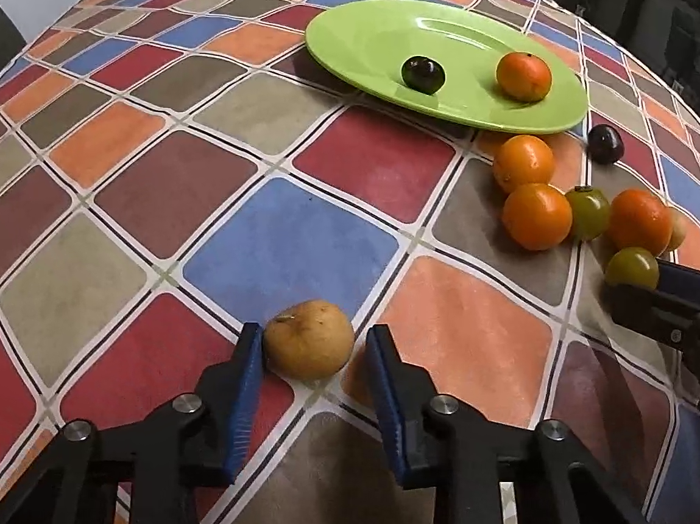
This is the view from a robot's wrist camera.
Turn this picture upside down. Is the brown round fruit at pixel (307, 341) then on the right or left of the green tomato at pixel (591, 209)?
right
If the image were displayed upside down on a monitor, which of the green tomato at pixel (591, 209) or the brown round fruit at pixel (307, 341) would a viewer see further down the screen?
the green tomato
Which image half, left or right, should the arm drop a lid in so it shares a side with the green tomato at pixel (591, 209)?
right
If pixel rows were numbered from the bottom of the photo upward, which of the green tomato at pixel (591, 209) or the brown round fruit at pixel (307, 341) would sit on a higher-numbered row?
the green tomato
